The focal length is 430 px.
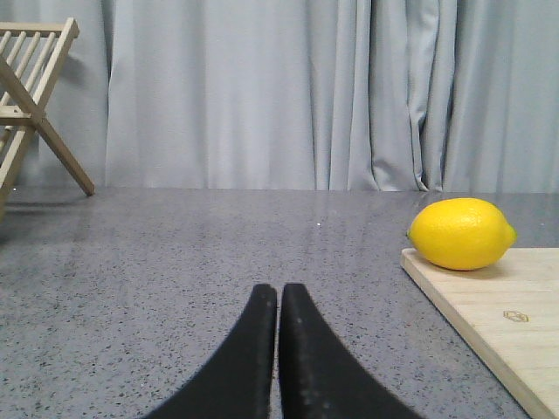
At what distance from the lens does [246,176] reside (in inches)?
31.20

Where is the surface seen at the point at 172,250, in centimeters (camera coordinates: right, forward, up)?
(-12.2, 49.0, -6.7)

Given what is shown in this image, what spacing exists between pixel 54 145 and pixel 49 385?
0.410 m

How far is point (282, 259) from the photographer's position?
47.1 cm

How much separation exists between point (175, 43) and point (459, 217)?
0.543 metres

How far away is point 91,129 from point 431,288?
0.621m

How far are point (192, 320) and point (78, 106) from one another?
1.762 feet

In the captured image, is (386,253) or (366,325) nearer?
(366,325)

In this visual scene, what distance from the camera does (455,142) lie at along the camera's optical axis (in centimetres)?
77.0

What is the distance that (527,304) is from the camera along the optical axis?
13.61 inches

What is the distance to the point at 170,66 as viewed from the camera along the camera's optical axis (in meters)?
0.727

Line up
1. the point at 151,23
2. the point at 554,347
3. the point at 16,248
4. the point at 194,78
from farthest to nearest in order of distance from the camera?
the point at 194,78
the point at 151,23
the point at 16,248
the point at 554,347

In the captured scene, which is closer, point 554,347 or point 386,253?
point 554,347

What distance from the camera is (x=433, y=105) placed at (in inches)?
29.38

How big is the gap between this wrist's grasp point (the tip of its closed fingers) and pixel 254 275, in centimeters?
31.9

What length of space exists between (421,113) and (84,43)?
0.574 metres

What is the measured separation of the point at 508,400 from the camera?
26.3 centimetres

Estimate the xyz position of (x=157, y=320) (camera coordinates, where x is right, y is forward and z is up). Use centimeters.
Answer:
(-9.8, 34.5, -10.3)

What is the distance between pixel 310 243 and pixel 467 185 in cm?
43.2

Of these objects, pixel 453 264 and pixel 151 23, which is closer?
pixel 453 264

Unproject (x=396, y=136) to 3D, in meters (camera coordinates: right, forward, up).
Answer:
(0.204, 0.758, 0.097)

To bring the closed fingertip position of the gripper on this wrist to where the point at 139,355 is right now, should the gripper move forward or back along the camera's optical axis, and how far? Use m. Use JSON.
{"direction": "forward", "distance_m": 0.184}

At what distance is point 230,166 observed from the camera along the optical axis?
2.588ft

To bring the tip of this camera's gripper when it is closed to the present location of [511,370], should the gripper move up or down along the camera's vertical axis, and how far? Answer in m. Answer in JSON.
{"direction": "down", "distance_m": 0.077}

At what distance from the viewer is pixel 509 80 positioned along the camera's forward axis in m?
0.790

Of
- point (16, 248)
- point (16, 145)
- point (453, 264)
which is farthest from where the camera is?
point (16, 145)

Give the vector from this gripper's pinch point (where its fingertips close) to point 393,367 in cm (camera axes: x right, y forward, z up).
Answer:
(7.7, 17.5, -8.5)
